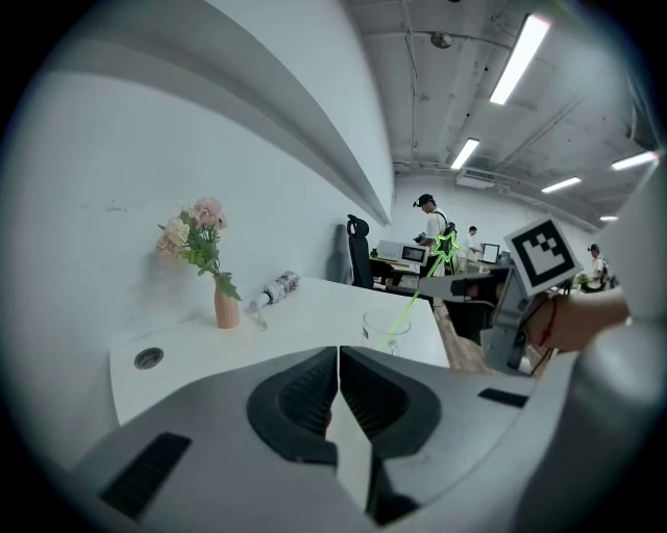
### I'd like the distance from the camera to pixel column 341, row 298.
0.597 m.

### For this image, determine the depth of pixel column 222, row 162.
Around 0.345 m.

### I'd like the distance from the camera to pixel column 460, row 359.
Roughly 1.132 m.

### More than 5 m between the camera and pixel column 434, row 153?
No

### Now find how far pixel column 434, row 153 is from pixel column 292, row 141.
Estimated: 4.183 m.

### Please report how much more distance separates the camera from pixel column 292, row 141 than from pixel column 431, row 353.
Estimated 0.281 m.

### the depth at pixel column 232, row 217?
It's roughly 0.422 m from the lens.

